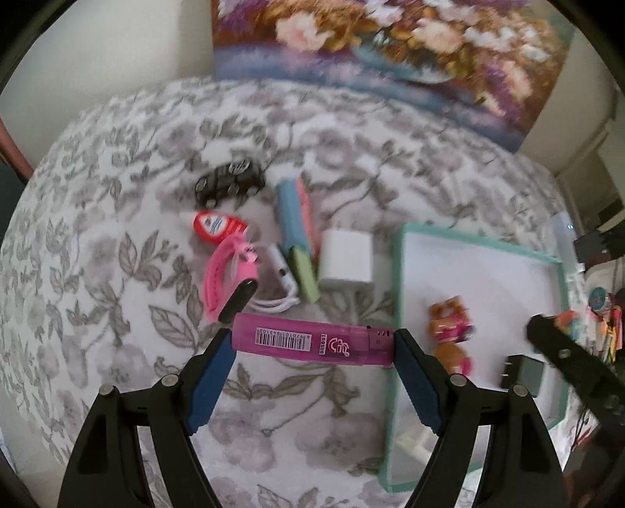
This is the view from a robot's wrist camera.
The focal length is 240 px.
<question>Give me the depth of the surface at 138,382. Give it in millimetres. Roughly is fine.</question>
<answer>The surface at 138,382 sits about 157 mm away.</answer>
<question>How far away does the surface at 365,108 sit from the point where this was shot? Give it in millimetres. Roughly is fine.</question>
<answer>Looks like 289 mm.</answer>
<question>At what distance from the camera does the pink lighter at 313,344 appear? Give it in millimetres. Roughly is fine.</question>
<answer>Looks like 107 mm.</answer>
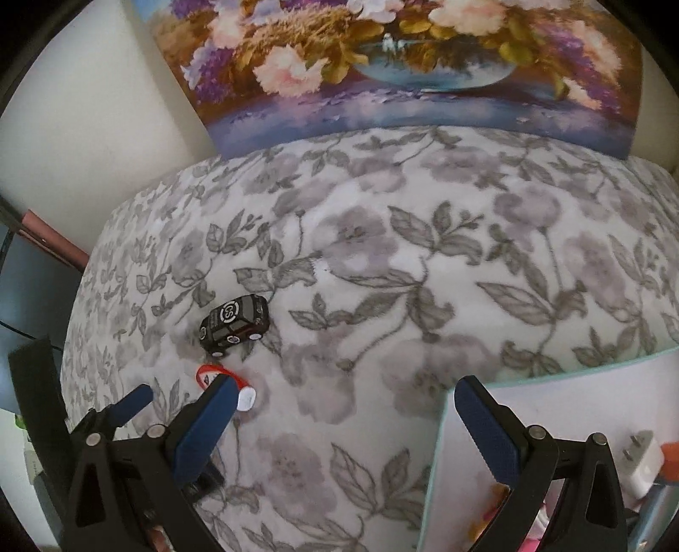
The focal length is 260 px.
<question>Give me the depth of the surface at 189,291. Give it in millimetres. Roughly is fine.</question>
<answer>The surface at 189,291 sits about 243 mm away.</answer>
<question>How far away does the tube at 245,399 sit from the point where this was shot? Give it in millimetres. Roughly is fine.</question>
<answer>Looks like 176 mm.</answer>
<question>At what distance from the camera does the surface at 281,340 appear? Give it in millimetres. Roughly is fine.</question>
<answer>Looks like 194 mm.</answer>
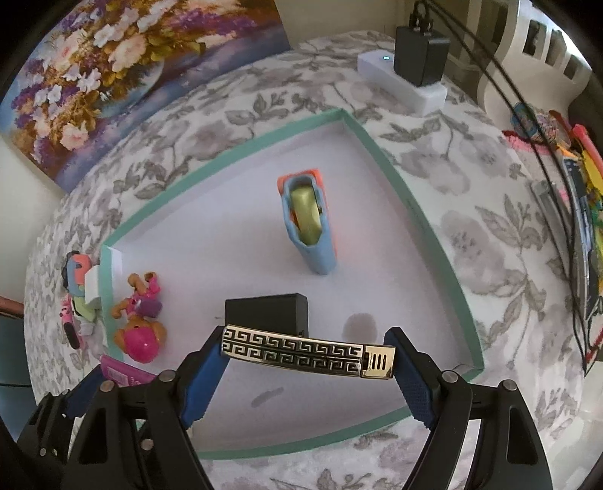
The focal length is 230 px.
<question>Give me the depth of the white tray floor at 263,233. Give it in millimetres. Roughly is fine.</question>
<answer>The white tray floor at 263,233 sits about 181 mm away.</answer>
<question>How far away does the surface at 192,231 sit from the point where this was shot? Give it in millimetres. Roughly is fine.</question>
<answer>Looks like 195 mm.</answer>
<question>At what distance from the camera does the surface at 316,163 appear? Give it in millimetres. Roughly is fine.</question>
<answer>Looks like 188 mm.</answer>
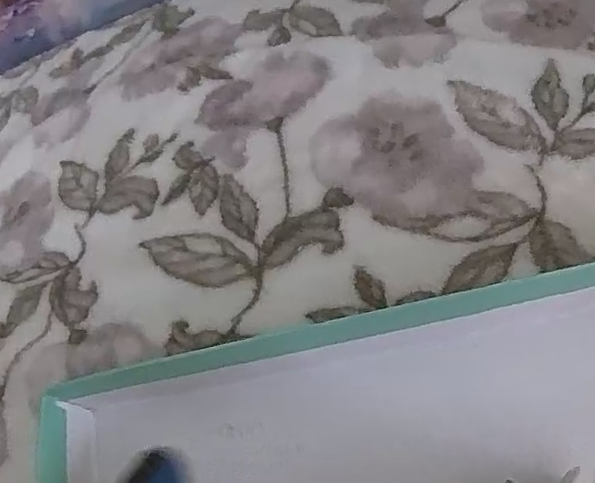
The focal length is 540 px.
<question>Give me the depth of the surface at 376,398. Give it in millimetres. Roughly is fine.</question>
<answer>The surface at 376,398 sits about 174 mm away.</answer>
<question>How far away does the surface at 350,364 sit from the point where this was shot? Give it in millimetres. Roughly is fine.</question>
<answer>Looks like 181 mm.</answer>
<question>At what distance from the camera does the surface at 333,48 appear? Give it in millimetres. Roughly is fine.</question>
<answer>Looks like 262 mm.</answer>
